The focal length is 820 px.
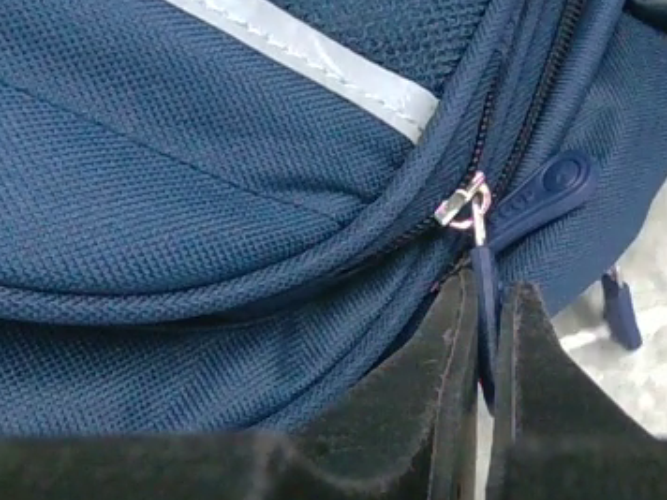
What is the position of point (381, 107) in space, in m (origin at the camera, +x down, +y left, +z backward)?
(-0.028, -0.010, -0.161)

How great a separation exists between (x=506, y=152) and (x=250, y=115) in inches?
2.03

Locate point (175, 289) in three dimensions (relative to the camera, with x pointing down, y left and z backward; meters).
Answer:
(0.007, 0.026, -0.153)

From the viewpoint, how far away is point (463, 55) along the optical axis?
0.531ft

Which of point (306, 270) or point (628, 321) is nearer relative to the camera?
point (306, 270)

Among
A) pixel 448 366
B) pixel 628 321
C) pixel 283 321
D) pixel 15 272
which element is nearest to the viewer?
pixel 448 366

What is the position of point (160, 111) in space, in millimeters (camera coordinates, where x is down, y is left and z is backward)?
(-25, 30, -154)

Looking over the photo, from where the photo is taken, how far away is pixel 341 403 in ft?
0.308

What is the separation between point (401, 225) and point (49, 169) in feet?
0.202

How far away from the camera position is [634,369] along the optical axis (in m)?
0.226

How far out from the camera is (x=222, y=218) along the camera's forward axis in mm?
156

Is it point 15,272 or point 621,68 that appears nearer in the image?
point 15,272

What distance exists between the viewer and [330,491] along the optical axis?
43 millimetres

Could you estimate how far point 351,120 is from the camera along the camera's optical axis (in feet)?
0.526

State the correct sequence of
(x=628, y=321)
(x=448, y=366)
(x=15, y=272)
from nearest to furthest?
(x=448, y=366)
(x=15, y=272)
(x=628, y=321)

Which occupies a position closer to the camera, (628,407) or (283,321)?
(283,321)

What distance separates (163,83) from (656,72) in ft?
0.375

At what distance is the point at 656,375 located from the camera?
0.227 meters

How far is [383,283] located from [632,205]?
0.064 meters

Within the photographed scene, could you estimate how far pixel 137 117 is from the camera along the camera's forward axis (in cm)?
15.3

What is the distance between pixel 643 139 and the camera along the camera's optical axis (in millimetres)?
185

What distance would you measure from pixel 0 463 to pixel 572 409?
0.063 m
